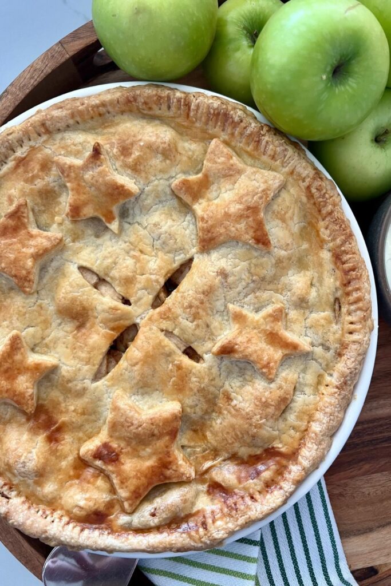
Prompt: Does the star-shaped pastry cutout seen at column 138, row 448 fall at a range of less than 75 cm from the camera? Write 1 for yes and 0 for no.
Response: 1

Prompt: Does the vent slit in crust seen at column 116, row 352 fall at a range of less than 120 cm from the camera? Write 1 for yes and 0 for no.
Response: 1

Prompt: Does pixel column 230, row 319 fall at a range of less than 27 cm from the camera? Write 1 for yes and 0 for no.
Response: 0

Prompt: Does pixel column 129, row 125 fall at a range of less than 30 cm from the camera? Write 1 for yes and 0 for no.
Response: 0

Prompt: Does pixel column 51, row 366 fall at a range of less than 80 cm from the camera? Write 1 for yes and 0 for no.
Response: 1

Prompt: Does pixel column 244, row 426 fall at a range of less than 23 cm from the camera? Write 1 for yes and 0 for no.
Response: 0

